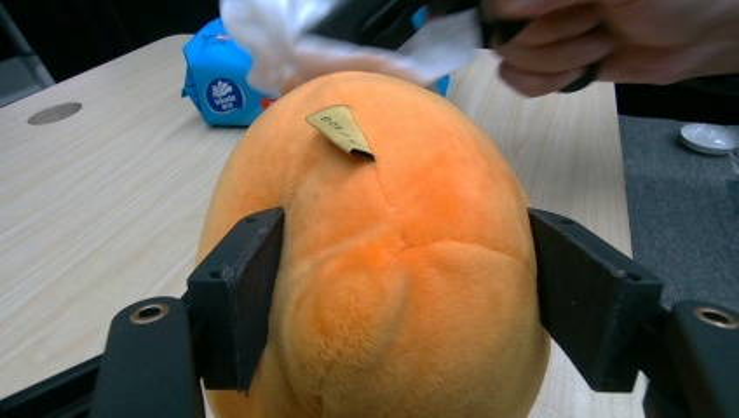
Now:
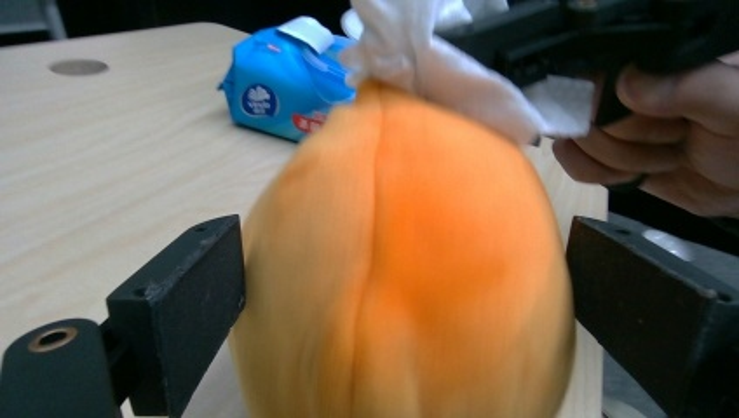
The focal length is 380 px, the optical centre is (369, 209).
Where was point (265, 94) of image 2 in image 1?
[228, 87]
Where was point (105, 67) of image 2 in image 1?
[80, 106]
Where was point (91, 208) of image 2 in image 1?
[84, 243]
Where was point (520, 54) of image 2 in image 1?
moved
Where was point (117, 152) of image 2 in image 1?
[101, 184]
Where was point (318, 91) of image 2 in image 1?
hidden
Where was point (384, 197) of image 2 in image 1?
moved
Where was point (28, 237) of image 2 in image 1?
[30, 286]
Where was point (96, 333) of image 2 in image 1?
on the gripper
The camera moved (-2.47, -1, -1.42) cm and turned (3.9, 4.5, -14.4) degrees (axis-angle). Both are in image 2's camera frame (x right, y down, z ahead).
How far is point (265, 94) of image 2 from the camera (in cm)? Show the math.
Match in image 1: (228, 87)
Lens distortion: small
Without the rotation = (228, 87) rotated by (-3.9, -4.5, 14.4) degrees = (229, 77)
Parallax in x = 229 − 265 = -36 px
Pixels from centre = 229 − 369 = -140 px
Depth = (focal length × move right − pixels from centre × move ahead) / parallax = (380 × (-2.47) − (-140) × (-1.42)) / (-36) = (-938.6 − 198.8) / (-36) = -1137.4 / (-36) = 31.6 cm
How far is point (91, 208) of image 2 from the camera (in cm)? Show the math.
Match in image 1: (84, 243)
Lens distortion: small
Without the rotation = (84, 243) rotated by (-3.9, -4.5, 14.4) degrees = (31, 191)
Parallax in x = 31 − 91 = -60 px
Pixels from centre = 31 − 369 = -338 px
Depth = (focal length × move right − pixels from centre × move ahead) / parallax = (380 × (-2.47) − (-338) × (-1.42)) / (-60) = (-938.6 − 479.96) / (-60) = -1418.56 / (-60) = 23.6 cm
